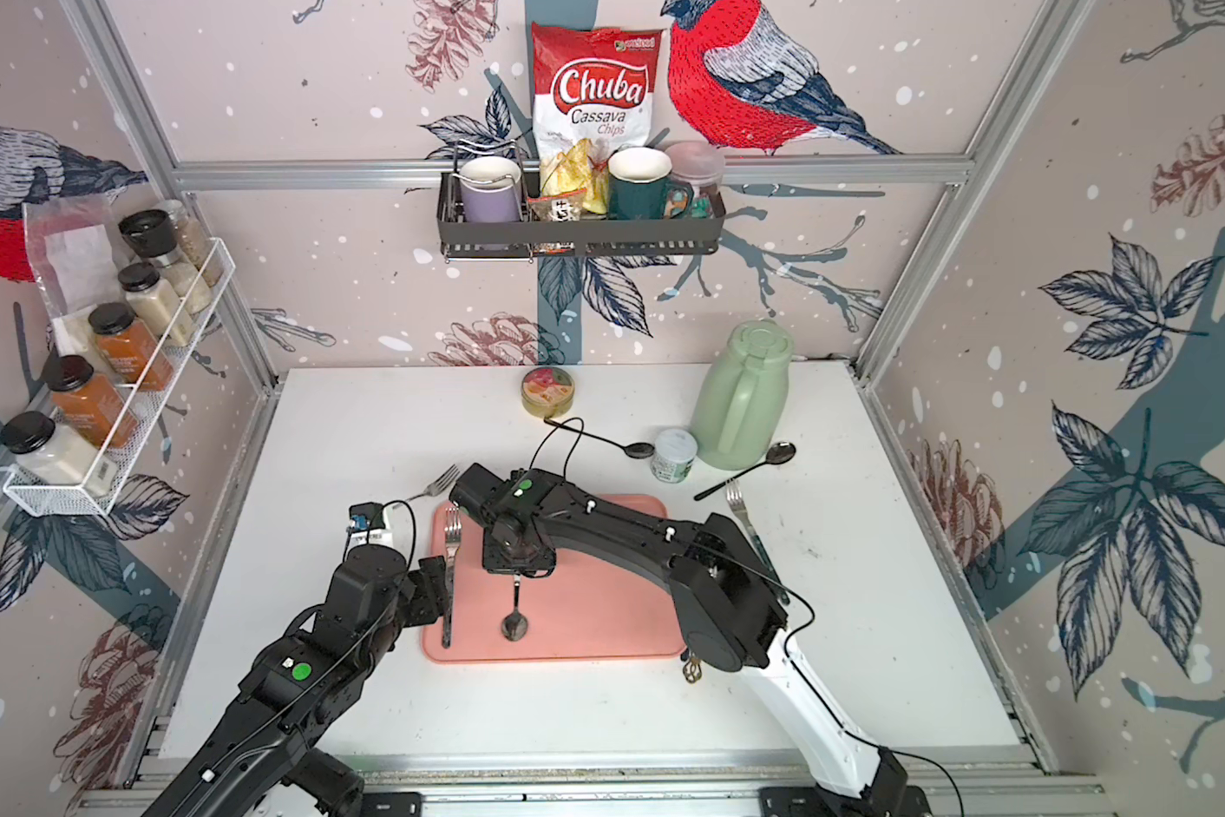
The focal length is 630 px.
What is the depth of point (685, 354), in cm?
126.1
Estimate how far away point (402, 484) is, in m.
1.07
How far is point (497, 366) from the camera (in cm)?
127.1
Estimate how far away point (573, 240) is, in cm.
88.4
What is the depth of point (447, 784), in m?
0.80
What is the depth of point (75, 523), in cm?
76.9
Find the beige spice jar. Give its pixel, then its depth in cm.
(154, 305), 77.4 cm
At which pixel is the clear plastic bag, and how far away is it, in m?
(78, 278), 0.720 m
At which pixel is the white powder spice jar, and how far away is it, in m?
(48, 454), 0.612 m
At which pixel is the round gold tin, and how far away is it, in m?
(546, 393), 1.158 m
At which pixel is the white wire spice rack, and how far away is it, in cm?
(75, 471), 63.4 cm
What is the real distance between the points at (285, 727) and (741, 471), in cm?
81.0
